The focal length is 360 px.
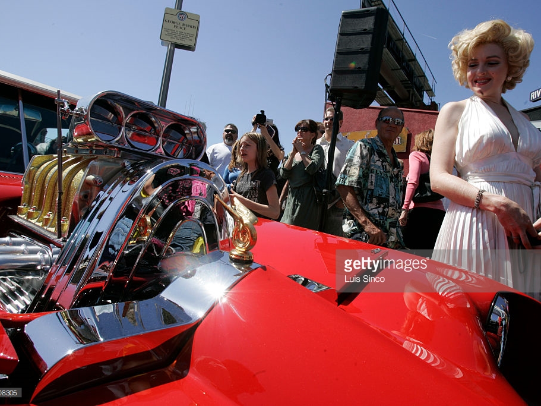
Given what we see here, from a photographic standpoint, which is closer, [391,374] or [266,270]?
[391,374]

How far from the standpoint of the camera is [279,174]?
3.71 metres

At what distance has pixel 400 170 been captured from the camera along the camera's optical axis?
2703 mm

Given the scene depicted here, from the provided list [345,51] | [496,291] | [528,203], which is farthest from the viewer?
[345,51]

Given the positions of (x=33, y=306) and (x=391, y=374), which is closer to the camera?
(x=391, y=374)

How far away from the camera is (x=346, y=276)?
1.44 metres

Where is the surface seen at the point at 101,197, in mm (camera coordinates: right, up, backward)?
(-473, 15, -1007)

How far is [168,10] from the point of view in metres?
5.33

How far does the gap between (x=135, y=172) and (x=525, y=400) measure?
4.60ft

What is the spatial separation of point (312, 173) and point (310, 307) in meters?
2.40

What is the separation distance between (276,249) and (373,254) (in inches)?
17.7

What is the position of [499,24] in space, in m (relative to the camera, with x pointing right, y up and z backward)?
(1.06, 0.82, -1.63)

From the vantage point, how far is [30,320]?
2.49 ft

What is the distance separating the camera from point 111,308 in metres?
0.80

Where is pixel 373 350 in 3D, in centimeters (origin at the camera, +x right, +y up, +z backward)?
(24, -34, -83)

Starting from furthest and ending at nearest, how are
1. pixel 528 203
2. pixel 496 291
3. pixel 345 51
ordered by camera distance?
pixel 345 51, pixel 528 203, pixel 496 291

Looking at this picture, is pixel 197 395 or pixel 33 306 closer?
pixel 197 395

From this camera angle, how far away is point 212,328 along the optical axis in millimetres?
829

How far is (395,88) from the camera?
1961 centimetres

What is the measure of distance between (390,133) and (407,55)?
1985 centimetres

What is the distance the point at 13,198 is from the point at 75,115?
1321 mm

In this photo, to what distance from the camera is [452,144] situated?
1.71m

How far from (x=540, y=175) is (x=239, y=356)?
1821 mm
